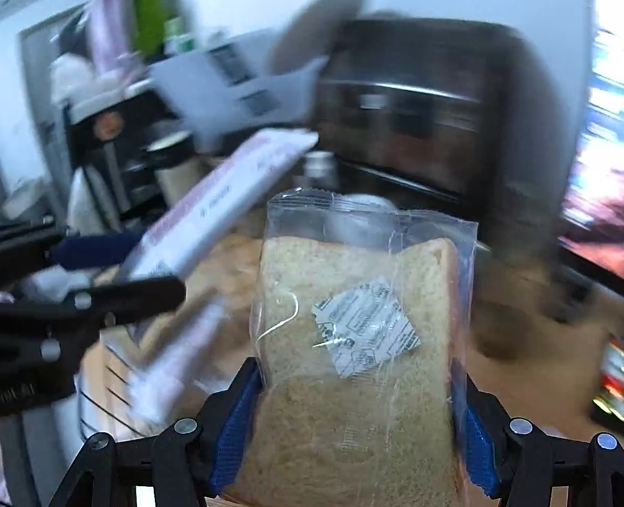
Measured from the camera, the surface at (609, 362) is 8.4 inches away.
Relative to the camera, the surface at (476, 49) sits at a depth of 11.1 inches.
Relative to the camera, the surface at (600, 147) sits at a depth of 6.8 inches.
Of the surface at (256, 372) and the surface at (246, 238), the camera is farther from the surface at (246, 238).
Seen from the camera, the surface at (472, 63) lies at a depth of 11.2 inches.
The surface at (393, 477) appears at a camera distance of 3.1 inches.
